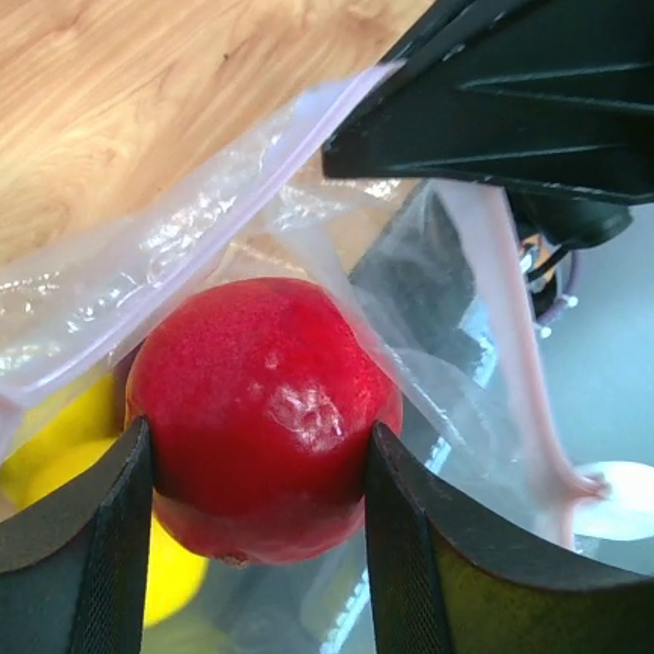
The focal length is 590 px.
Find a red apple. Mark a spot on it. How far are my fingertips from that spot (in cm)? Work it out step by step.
Where the fingertips would meet: pixel (264, 438), depth ≈ 14.9 cm
Red apple: pixel (261, 394), depth ≈ 12.9 cm
Forward = object depth - fingertip depth = 12.9 - 14.9 = -2.0 cm
Right of the fingertips ≈ -0.1 cm
Down from the fingertips ≈ -1.2 cm
Straight-line distance = sqrt(forward^2 + right^2 + down^2) = sqrt((-2.0)^2 + (-0.1)^2 + (-1.2)^2) = 2.3 cm
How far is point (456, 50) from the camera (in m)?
0.12
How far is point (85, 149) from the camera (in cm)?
36.9
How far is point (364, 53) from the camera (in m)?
0.47
